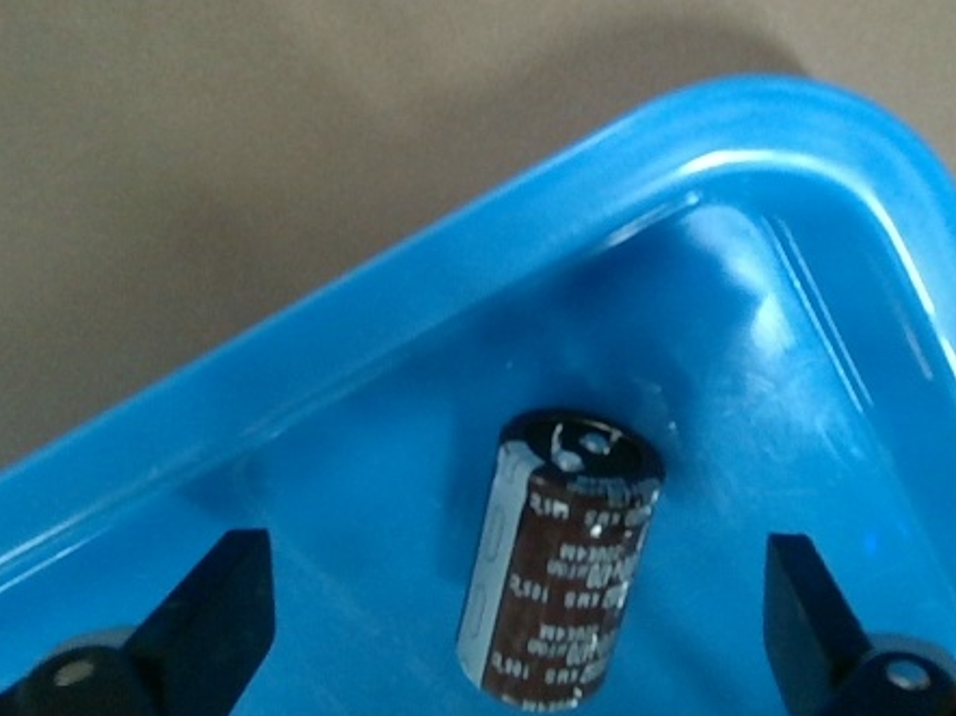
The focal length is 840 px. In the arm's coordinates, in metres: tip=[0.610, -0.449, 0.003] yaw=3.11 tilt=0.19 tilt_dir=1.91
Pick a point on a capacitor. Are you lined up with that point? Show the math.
Capacitor: at (576, 485)
Where the gripper would land: (518, 579)
Gap right in the picture ≈ 0.010 m
Gap up in the picture ≈ 0.032 m
Picture right, in the arm's axes = (cos(yaw), sin(yaw)) = (cos(3.11), sin(3.11)) = (-1.000, 0.032)
Picture up, in the arm's axes = (-sin(yaw), cos(yaw)) = (-0.032, -1.000)
Move = gap right × picture right + gap up × picture up = 0.010 × (-1.000, 0.032) + 0.032 × (-0.032, -1.000) = (-0.011, -0.032) m
Goal = tip + move = (0.610, -0.449) + (-0.011, -0.032) = (0.599, -0.481) m
Length of the move = √((-0.011)² + (-0.032)²) = 0.034 m
Lined up (within 0.02 m)? 0.034 ≥ 0.02, so no
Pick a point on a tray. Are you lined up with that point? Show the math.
Tray: at (745, 275)
Where the gripper would land: (518, 579)
Gap right in the picture ≈ 0.044 m
Gap up in the picture ≈ 0.059 m
Picture right, in the arm's axes = (cos(yaw), sin(yaw)) = (cos(3.11), sin(3.11)) = (-1.000, 0.032)
Picture up, in the arm's axes = (-sin(yaw), cos(yaw)) = (-0.032, -1.000)
Move = gap right × picture right + gap up × picture up = 0.044 × (-1.000, 0.032) + 0.059 × (-0.032, -1.000) = (-0.046, -0.058) m
Goal = tip + move = (0.610, -0.449) + (-0.046, -0.058) = (0.564, -0.507) m
Length of the move = √((-0.046)² + (-0.058)²) = 0.074 m
Lined up (within 0.02 m)? 0.074 ≥ 0.02, so no
